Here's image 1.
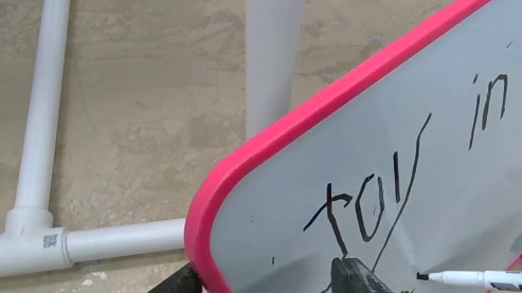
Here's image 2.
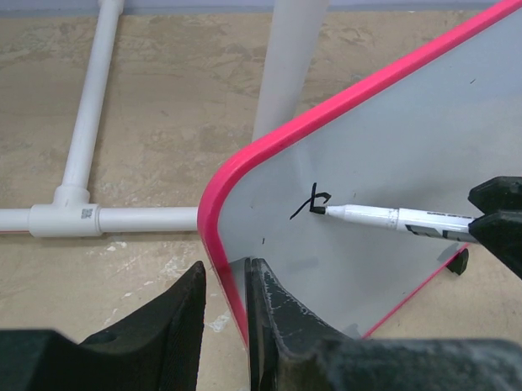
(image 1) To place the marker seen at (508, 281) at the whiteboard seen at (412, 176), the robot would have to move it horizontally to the left in the image.
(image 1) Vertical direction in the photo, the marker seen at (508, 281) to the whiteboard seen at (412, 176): up.
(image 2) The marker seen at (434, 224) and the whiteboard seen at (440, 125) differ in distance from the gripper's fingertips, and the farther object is the whiteboard.
